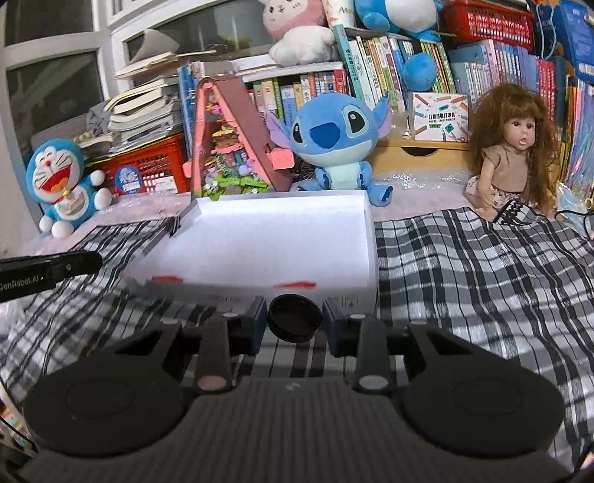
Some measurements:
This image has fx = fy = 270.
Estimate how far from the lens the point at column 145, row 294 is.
11.7 inches
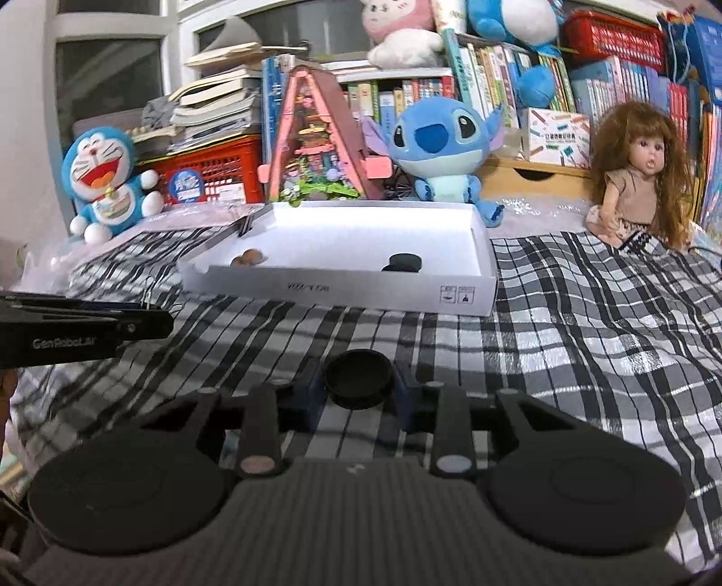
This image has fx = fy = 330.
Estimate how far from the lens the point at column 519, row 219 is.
17.9 inches
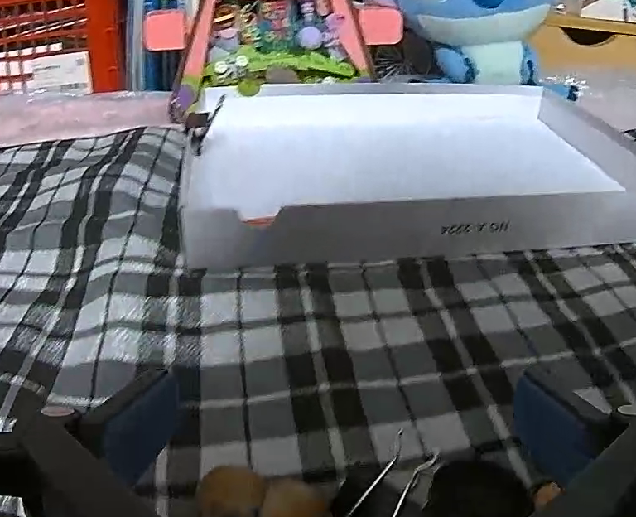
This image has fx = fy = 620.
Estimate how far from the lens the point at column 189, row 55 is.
19.1 inches
